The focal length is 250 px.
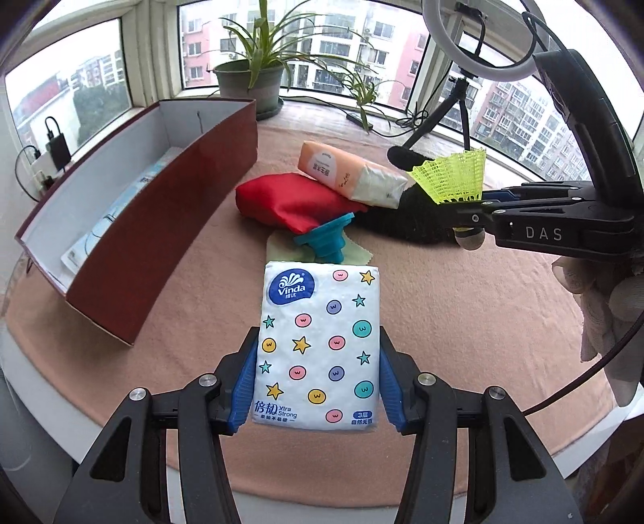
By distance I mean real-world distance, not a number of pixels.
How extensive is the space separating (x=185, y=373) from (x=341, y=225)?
194 millimetres

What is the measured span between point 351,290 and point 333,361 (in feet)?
0.10

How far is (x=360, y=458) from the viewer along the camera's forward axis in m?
0.16

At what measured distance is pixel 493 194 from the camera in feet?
0.49

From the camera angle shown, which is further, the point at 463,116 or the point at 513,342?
the point at 463,116

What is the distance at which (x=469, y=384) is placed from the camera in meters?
0.20

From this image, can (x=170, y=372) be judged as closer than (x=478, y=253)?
Yes

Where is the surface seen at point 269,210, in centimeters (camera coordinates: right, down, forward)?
(-4.4, -5.3, 22.4)

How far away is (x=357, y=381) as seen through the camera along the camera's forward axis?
0.09 metres

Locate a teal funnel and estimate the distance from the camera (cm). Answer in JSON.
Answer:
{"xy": [326, 240], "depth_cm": 23.6}

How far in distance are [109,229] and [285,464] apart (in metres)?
0.22

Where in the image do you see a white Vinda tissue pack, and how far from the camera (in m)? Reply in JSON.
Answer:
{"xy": [318, 347], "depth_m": 0.095}

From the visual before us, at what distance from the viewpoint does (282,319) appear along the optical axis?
10.0 cm

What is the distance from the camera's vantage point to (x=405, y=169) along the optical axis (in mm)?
287

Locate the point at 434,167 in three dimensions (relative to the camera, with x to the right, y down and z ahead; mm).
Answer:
(84, -73, 155)

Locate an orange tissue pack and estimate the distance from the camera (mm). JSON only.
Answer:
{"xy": [346, 173], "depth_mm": 227}

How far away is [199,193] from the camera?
0.24 m

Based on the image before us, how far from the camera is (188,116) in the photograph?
29.4cm

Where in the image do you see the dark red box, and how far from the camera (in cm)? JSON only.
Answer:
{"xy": [161, 218], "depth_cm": 18.8}

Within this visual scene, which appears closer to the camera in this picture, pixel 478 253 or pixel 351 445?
pixel 351 445

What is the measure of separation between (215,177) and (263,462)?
0.948 feet

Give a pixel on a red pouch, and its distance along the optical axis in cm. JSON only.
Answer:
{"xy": [290, 202], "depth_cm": 22.7}
